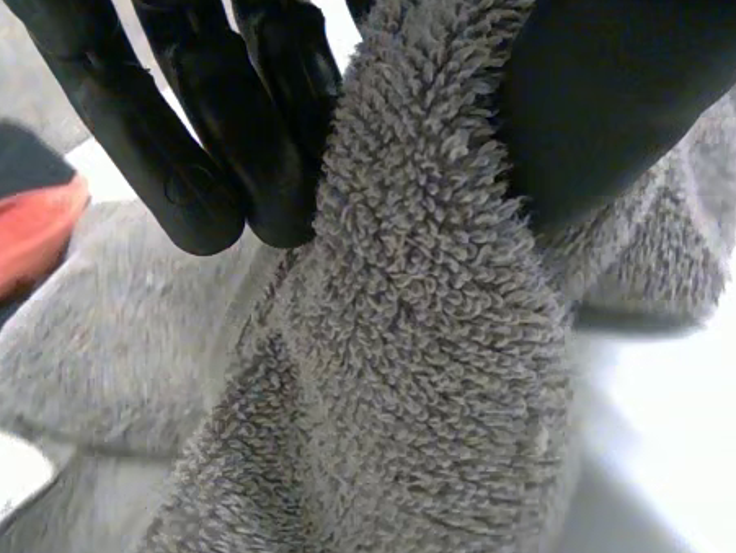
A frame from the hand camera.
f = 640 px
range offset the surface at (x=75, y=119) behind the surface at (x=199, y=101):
502 millimetres.
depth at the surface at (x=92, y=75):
114 millimetres.
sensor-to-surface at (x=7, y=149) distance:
472 millimetres.
